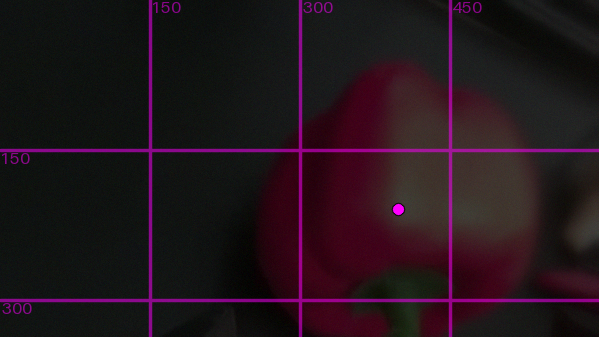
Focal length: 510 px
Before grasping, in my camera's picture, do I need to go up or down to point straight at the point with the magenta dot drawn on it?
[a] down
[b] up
b
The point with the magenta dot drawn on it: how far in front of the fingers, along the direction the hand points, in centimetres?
1.8 cm.
